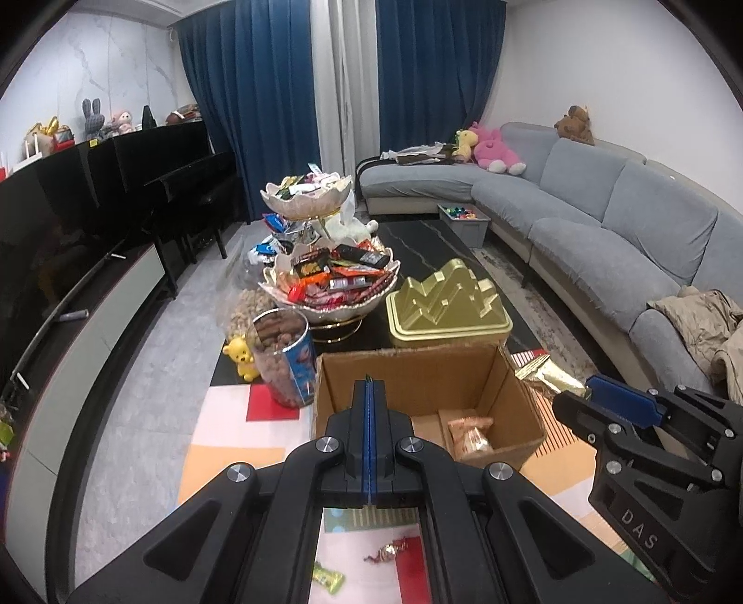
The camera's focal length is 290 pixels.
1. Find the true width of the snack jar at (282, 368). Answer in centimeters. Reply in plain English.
In reality, the snack jar at (282, 368) is 8.9 cm wide.
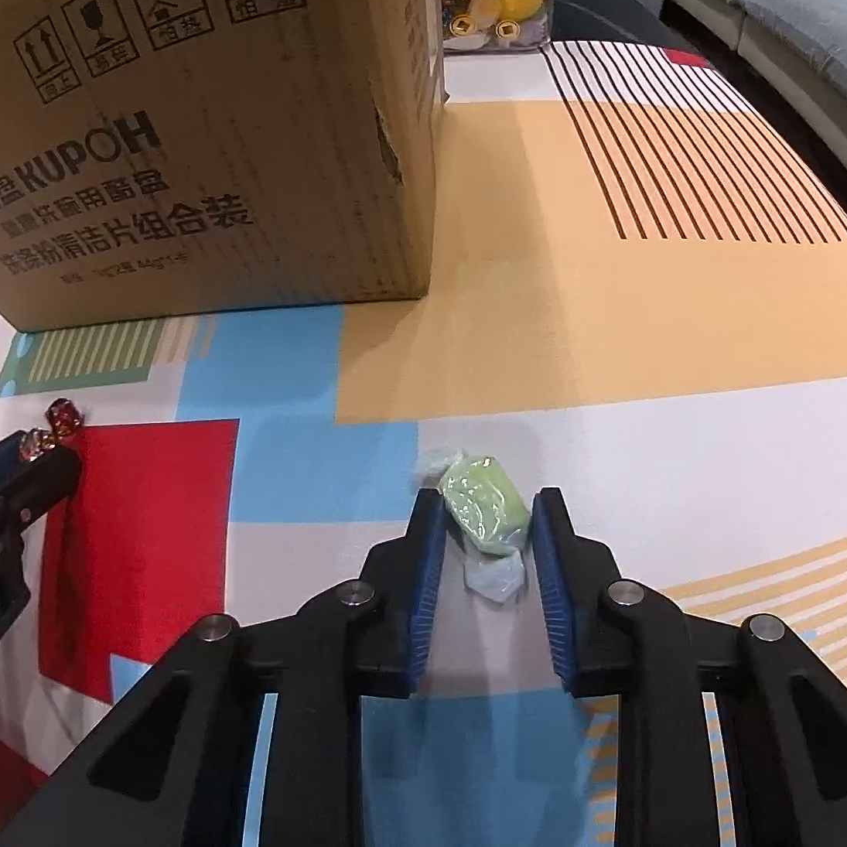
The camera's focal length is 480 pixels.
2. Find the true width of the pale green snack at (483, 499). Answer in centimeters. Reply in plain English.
In reality, the pale green snack at (483, 499) is 1.7 cm wide.
